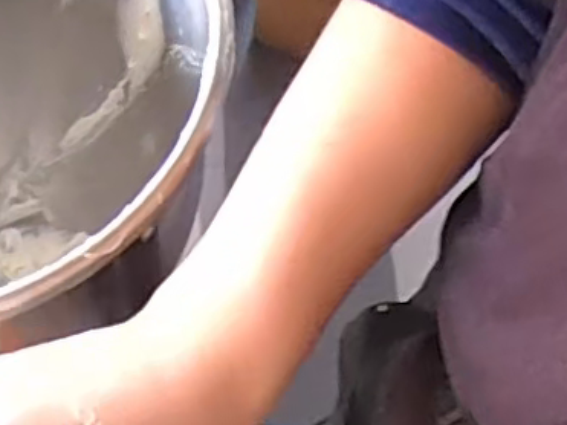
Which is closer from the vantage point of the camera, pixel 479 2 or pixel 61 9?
pixel 479 2

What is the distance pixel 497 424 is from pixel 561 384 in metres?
0.037

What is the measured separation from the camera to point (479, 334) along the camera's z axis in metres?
0.323

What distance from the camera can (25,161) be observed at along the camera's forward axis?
2.433 ft

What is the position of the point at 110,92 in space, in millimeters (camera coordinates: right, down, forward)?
(-145, -101, 713)

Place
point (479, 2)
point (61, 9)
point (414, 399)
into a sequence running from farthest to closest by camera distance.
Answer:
point (61, 9) > point (414, 399) > point (479, 2)

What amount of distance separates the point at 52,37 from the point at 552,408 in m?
0.548

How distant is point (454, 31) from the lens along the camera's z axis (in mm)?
359

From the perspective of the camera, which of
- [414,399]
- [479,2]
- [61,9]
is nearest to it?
[479,2]

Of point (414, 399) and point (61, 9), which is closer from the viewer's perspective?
point (414, 399)

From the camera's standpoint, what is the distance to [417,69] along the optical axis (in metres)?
0.359

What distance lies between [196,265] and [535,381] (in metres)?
0.143

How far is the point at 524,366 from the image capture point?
0.286 meters

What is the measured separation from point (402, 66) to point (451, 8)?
0.097 feet

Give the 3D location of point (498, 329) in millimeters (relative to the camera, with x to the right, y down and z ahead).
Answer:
(70, 38, 309)

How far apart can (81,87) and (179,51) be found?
0.155 m

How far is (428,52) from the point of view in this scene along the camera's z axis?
36.1 centimetres

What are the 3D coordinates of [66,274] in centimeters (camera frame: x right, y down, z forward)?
(-10.0, 2.9, 39.4)

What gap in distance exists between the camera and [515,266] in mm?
302

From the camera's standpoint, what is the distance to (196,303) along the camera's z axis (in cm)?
35.2

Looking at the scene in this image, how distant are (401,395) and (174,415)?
5.33 inches

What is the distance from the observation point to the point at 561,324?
270mm
